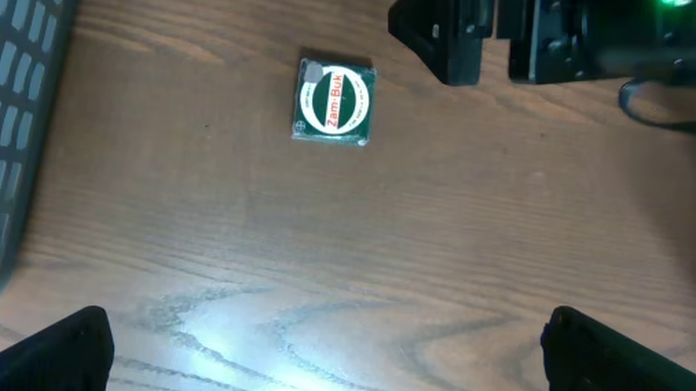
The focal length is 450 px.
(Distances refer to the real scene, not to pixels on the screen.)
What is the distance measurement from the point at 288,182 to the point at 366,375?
0.573 feet

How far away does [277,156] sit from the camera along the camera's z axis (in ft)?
1.230

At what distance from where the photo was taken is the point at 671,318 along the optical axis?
423mm

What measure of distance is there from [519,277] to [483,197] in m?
0.077

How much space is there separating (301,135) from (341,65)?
0.066 m

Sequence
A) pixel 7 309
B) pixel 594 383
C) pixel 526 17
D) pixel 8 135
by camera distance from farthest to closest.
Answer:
1. pixel 7 309
2. pixel 8 135
3. pixel 526 17
4. pixel 594 383

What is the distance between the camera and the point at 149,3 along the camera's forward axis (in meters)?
0.362

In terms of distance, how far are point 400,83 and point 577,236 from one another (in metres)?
0.209

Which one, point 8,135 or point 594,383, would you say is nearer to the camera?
point 594,383

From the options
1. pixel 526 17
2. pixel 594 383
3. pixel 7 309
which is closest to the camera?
pixel 594 383

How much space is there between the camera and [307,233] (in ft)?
1.238

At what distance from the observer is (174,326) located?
0.360 metres

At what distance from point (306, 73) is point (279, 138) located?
0.059 meters

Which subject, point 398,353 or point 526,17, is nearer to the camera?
point 526,17

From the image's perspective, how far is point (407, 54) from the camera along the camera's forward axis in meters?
0.394

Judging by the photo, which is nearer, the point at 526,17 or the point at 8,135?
the point at 526,17

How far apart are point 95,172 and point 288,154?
0.158m

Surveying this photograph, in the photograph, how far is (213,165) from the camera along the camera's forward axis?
1.204 ft

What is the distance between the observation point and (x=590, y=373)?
83 mm

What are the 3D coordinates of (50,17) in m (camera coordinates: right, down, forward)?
(-0.211, -0.126, 0.297)

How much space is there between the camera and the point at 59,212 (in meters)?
0.348

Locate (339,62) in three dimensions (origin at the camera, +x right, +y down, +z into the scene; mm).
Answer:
(-8, -116, 384)

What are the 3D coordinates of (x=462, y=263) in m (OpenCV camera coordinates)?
(0.099, 0.059, 0.396)
